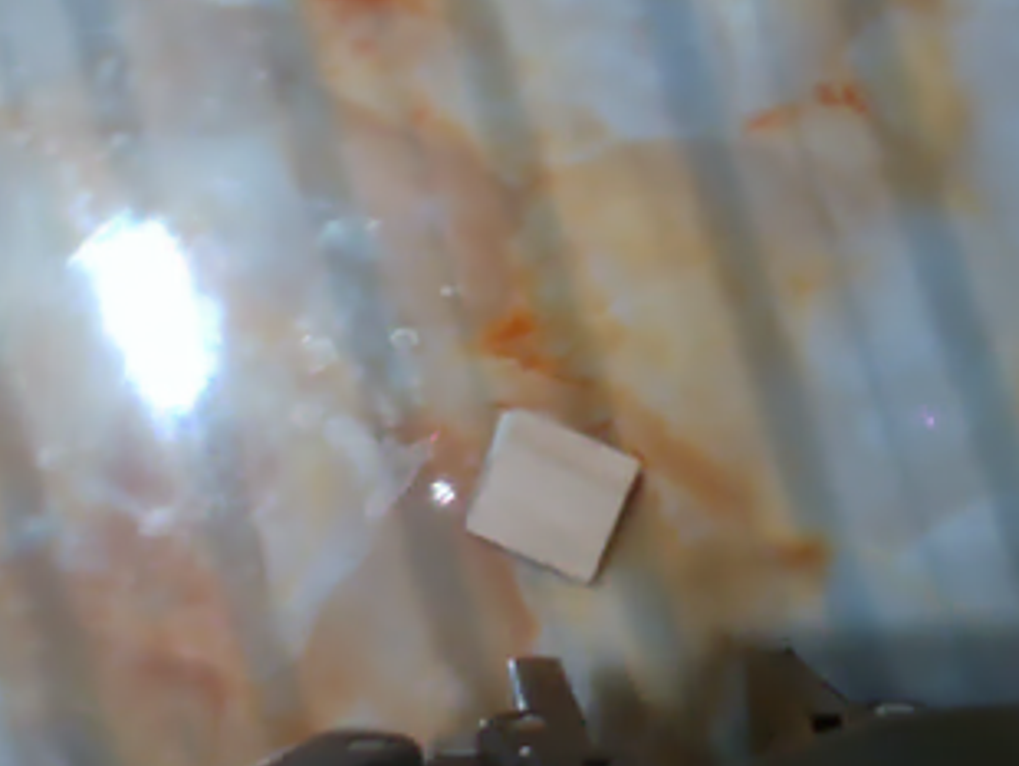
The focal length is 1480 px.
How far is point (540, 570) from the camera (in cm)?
35.3
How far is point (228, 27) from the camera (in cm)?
36.2
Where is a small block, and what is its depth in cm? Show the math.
Position in the image: (560, 481)
Endpoints: (487, 465), (616, 523)
Span in pixels = √((616 - 487)² + (523 - 465)²) = 141 px
Actual span ≈ 3.1 cm
Depth = focal length · actual span / span in pixels = 1480 · 3.1 / 141 = 32.5 cm
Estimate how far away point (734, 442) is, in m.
0.355
